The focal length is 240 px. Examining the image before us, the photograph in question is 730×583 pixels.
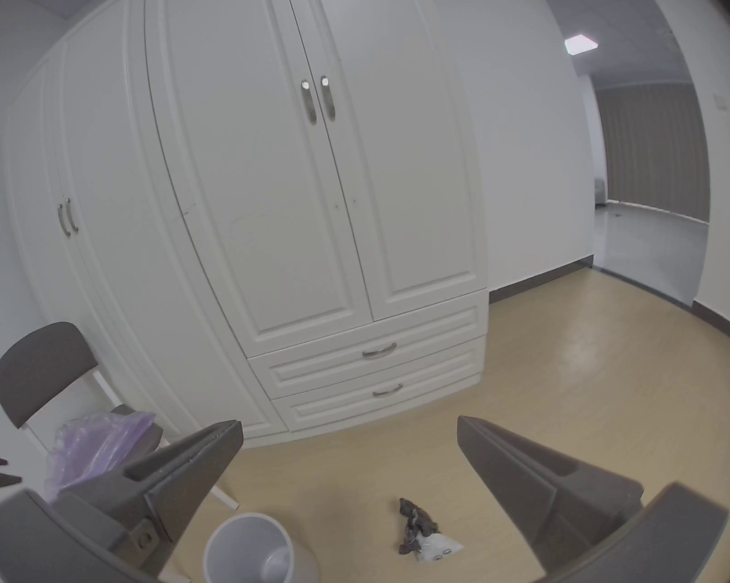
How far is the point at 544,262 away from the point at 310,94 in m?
1.76

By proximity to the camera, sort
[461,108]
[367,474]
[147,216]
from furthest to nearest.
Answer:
[367,474], [461,108], [147,216]

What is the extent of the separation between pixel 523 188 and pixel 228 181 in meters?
1.57

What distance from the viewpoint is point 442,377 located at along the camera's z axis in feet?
2.74

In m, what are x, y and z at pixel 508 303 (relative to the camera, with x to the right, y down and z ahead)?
(0.943, 0.066, 1.428)

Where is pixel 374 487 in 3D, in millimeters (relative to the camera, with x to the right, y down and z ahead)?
(43, 618, 605)

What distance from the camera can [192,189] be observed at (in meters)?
0.46

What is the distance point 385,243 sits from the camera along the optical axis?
2.020 ft

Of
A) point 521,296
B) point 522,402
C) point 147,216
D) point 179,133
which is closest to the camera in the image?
point 179,133

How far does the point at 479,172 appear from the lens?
1.969 ft

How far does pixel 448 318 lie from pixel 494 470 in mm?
717

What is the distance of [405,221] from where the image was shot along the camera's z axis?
607mm

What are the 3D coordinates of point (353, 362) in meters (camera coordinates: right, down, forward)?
(-0.033, 0.223, 0.721)

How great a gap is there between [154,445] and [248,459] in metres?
0.49

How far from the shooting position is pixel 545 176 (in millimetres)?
1276

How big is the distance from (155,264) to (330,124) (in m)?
0.57

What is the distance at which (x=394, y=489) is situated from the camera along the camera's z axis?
0.59 metres

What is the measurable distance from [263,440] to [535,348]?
129.7 centimetres

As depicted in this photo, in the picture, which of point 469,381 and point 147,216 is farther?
point 469,381

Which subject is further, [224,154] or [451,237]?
[451,237]

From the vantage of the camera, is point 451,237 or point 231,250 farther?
point 451,237

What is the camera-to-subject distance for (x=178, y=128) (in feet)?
1.30

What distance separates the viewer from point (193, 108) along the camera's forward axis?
0.39 metres
